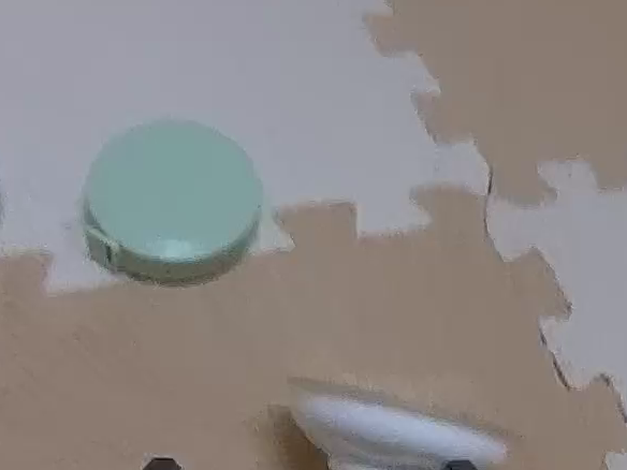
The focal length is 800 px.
<question>Move the green round case at (x=173, y=202), not the camera: which way, horizontally, gets it centred in the image?</question>
<answer>right</answer>
<question>Does the green round case at (x=173, y=202) span less than 0.1 meters in width?</question>
<answer>Yes.</answer>
